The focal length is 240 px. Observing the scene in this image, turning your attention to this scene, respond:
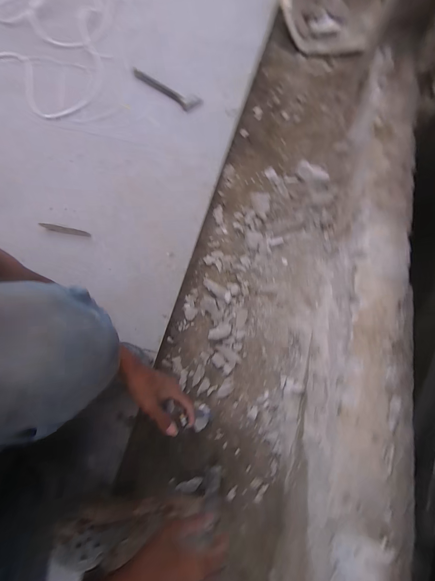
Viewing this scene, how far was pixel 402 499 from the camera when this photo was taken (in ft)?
1.213

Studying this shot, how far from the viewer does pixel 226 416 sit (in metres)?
0.546

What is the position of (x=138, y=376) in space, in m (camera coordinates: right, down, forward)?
(-0.134, 0.146, 0.404)

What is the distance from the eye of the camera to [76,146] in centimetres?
75.3

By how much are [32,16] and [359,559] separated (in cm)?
173.9

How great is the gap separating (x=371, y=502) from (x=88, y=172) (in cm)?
100.5

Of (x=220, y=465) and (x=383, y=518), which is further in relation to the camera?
(x=220, y=465)

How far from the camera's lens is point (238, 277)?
663mm

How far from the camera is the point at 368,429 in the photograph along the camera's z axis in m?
0.409

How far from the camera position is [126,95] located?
842 mm

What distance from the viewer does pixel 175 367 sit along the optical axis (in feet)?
1.893

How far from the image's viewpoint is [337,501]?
1.236ft

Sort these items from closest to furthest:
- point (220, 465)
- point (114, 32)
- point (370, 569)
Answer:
point (370, 569) → point (220, 465) → point (114, 32)

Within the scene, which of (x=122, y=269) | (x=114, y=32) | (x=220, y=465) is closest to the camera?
(x=220, y=465)

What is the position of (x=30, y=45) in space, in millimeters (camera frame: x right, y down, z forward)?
(-689, -898, 877)

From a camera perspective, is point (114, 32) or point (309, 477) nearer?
point (309, 477)

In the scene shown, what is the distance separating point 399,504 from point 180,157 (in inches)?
36.68

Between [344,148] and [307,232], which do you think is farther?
[344,148]

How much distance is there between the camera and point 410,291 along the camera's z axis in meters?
0.485

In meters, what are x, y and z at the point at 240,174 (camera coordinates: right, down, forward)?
(0.074, -0.369, 0.762)

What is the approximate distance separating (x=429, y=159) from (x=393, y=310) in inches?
30.69

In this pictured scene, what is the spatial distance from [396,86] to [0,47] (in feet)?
4.521

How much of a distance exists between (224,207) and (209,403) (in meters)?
0.544
